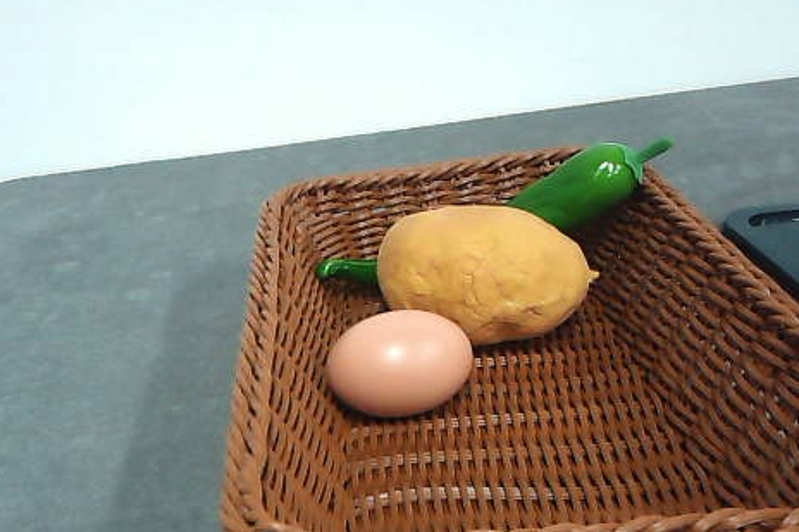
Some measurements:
To pick up the pink egg, how wide is it across? Round it. -> Looks like 6 centimetres.
Compute the depth of the wicker basket in camera coordinates. Round it. -> 29 centimetres, roughly.
Compare the depth of the green pepper at (600,176) and the pink egg. Which is farther? -> The green pepper is the farther one.
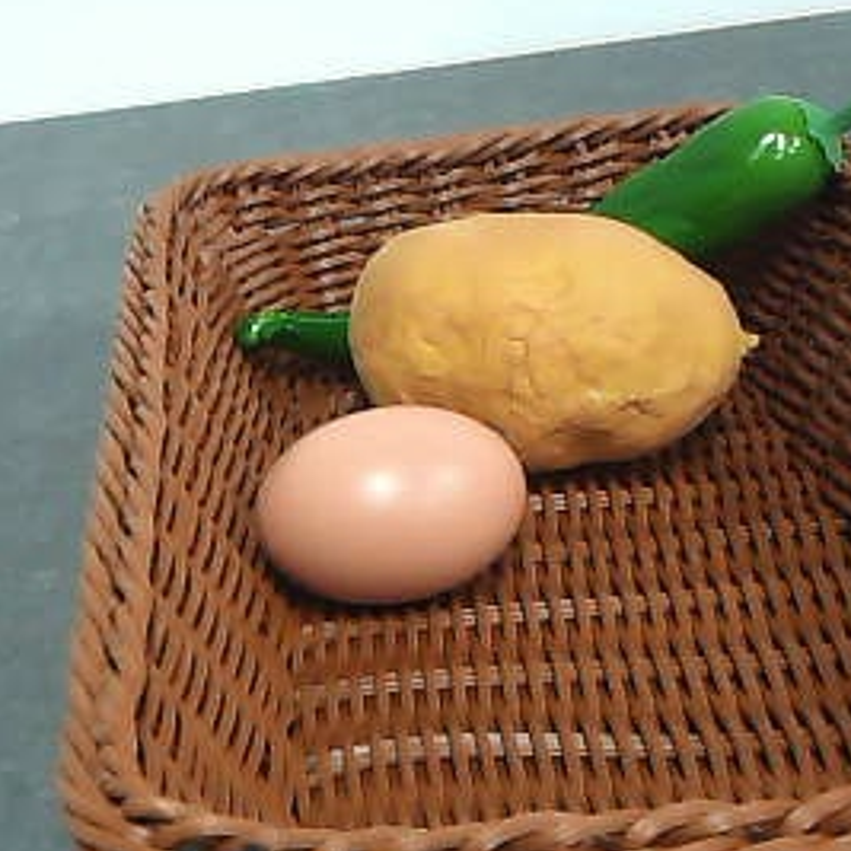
Compute the depth of the pink egg in camera coordinates. Round it. -> 31 centimetres, roughly.
Compare the depth of the green pepper at (766,157) and the wicker basket. Which is farther? -> The green pepper is the farther one.
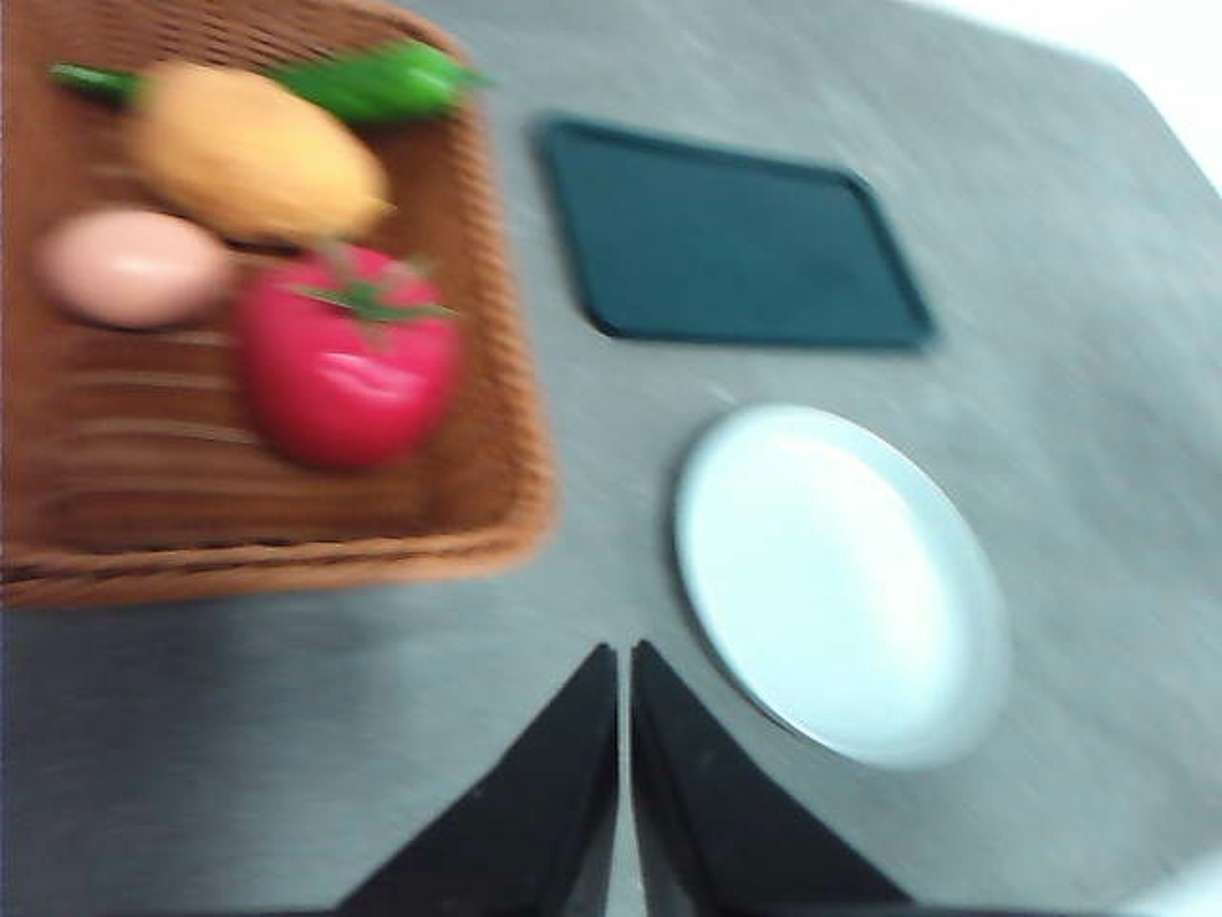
Compute the depth of the tomato in camera coordinates. Round it. -> 30 centimetres, roughly.
Compare the depth of the wicker basket and the green pepper at (401,81). Which is farther? -> The green pepper is the farther one.
